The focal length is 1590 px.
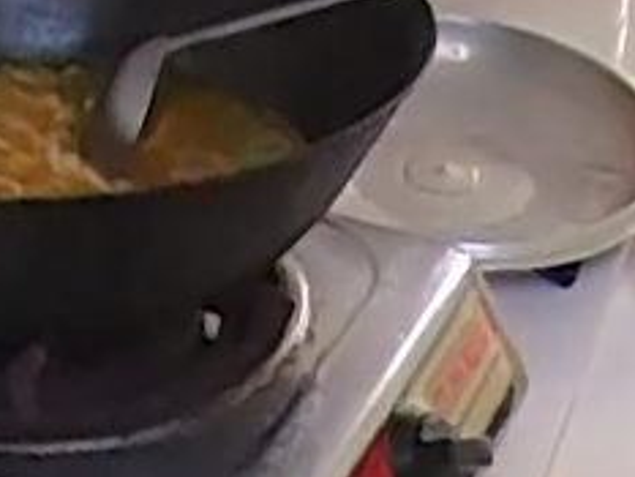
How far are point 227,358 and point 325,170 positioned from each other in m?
0.194

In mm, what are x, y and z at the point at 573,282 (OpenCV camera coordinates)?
(166, 28, 1025)

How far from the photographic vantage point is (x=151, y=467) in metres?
0.715

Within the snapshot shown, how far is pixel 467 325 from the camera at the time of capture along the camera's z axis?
86.3 cm

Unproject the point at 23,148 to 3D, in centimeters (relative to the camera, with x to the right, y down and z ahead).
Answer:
(-15.1, -4.6, 81.9)

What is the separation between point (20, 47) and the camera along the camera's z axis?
2.928ft

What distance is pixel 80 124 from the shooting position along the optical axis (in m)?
0.838

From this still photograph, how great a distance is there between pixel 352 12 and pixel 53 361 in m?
0.217

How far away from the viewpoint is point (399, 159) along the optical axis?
3.652ft

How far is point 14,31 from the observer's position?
903mm

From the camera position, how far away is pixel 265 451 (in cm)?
72.2

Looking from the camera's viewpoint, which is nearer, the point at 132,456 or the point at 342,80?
the point at 132,456

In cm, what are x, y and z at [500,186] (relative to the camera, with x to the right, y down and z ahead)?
(13.1, -3.7, 113.4)

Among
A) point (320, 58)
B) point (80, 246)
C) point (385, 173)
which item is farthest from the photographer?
point (385, 173)

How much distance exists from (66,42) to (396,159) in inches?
11.95

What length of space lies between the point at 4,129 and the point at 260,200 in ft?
0.820

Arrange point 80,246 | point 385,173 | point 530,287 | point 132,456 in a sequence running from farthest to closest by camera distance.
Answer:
point 385,173 > point 530,287 > point 132,456 > point 80,246

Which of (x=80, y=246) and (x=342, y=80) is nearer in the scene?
(x=80, y=246)

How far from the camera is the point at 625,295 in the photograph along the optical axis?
104.9 cm

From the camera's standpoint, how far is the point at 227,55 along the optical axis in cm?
83.4

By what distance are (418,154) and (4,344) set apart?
0.492 m

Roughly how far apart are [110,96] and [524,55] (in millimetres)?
420
